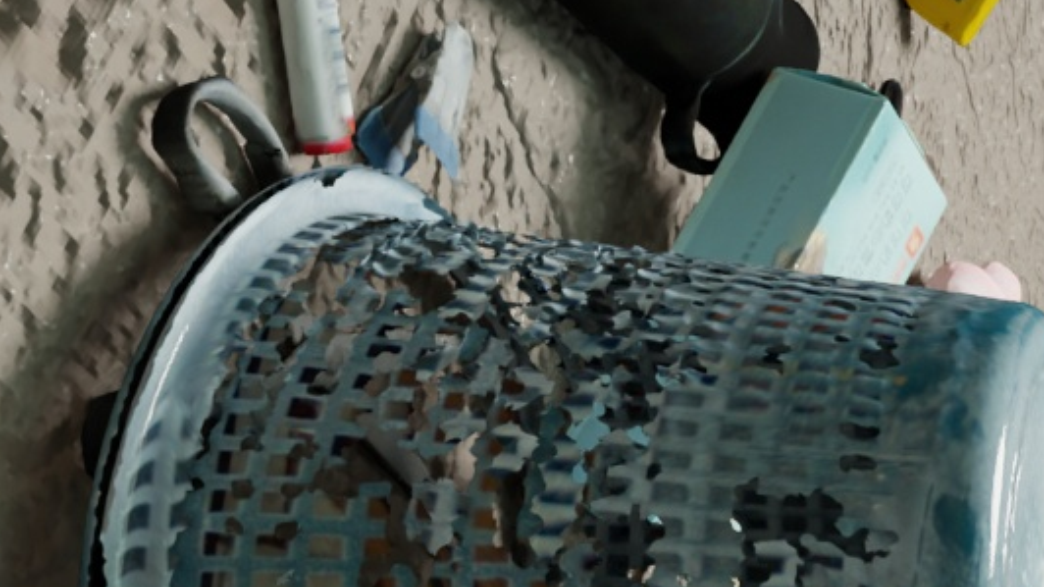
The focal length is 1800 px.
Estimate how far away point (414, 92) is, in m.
0.519
